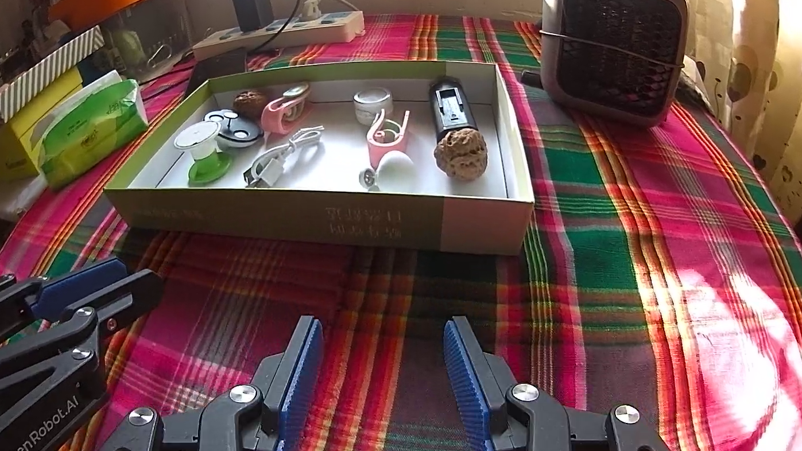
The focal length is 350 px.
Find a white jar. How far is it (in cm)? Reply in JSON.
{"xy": [372, 105], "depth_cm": 22.7}
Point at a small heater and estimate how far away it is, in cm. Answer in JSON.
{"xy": [612, 36], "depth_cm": 18.0}
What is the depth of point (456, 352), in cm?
10.1
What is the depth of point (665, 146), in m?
0.209
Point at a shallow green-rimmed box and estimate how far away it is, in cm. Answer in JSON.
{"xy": [325, 220], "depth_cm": 15.8}
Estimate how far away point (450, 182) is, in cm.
19.2
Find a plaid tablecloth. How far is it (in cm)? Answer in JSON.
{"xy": [641, 254], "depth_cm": 14.9}
